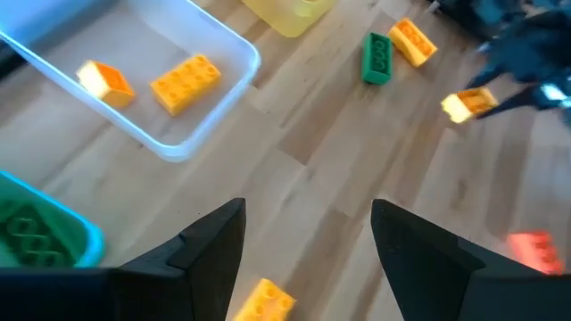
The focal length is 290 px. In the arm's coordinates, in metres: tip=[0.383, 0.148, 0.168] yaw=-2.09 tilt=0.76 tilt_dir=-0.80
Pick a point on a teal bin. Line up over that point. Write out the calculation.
Teal bin: pixel (50, 239)
Going straight down, the gripper lands at: (250, 250)
Gap right in the image ≈ -0.155 m
Gap up in the image ≈ 0.003 m
Image right, in the arm's axes = (cos(yaw), sin(yaw)) = (cos(-2.09), sin(-2.09)) = (-0.496, -0.868)
Image up, in the arm's axes = (-sin(yaw), cos(yaw)) = (0.868, -0.496)
Move = gap right × image right + gap up × image up = -0.155 × (-0.496, -0.868) + 0.003 × (0.868, -0.496) = (0.079, 0.133) m
Target = tip + move = (0.383, 0.148) + (0.079, 0.133) = (0.462, 0.281) m
Distance to move = √(0.079² + 0.133²) = 0.155 m
Already lined up (within 0.02 m)? 0.155 ≥ 0.02, so no
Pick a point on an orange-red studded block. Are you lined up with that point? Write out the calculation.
Orange-red studded block: pixel (532, 246)
Going straight down, the gripper lands at: (250, 250)
Gap right in the image ≈ 0.344 m
Gap up in the image ≈ 0.009 m
Image right, in the arm's axes = (cos(yaw), sin(yaw)) = (cos(-2.09), sin(-2.09)) = (-0.496, -0.868)
Image up, in the arm's axes = (-sin(yaw), cos(yaw)) = (0.868, -0.496)
Move = gap right × image right + gap up × image up = 0.344 × (-0.496, -0.868) + 0.009 × (0.868, -0.496) = (-0.163, -0.303) m
Target = tip + move = (0.383, 0.148) + (-0.163, -0.303) = (0.220, -0.155) m
Distance to move = √((-0.163)² + (-0.303)²) = 0.344 m
Lined up (within 0.02 m)? 0.344 ≥ 0.02, so no
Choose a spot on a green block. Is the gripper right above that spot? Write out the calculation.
Green block: pixel (376, 72)
Going straight down, the gripper lands at: (250, 250)
Gap right in the image ≈ 0.146 m
Gap up in the image ≈ 0.216 m
Image right, in the arm's axes = (cos(yaw), sin(yaw)) = (cos(-2.09), sin(-2.09)) = (-0.496, -0.868)
Image up, in the arm's axes = (-sin(yaw), cos(yaw)) = (0.868, -0.496)
Move = gap right × image right + gap up × image up = 0.146 × (-0.496, -0.868) + 0.216 × (0.868, -0.496) = (0.115, -0.234) m
Target = tip + move = (0.383, 0.148) + (0.115, -0.234) = (0.498, -0.086) m
Distance to move = √(0.115² + (-0.234)²) = 0.261 m
Lined up (within 0.02 m)? 0.261 ≥ 0.02, so no
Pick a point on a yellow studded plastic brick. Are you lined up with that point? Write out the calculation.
Yellow studded plastic brick: pixel (183, 85)
Going straight down, the gripper lands at: (250, 250)
Gap right in the image ≈ -0.077 m
Gap up in the image ≈ 0.153 m
Image right, in the arm's axes = (cos(yaw), sin(yaw)) = (cos(-2.09), sin(-2.09)) = (-0.496, -0.868)
Image up, in the arm's axes = (-sin(yaw), cos(yaw)) = (0.868, -0.496)
Move = gap right × image right + gap up × image up = -0.077 × (-0.496, -0.868) + 0.153 × (0.868, -0.496) = (0.171, -0.009) m
Target = tip + move = (0.383, 0.148) + (0.171, -0.009) = (0.554, 0.139) m
Distance to move = √(0.171² + (-0.009)²) = 0.171 m
Lined up (within 0.02 m)? 0.171 ≥ 0.02, so no
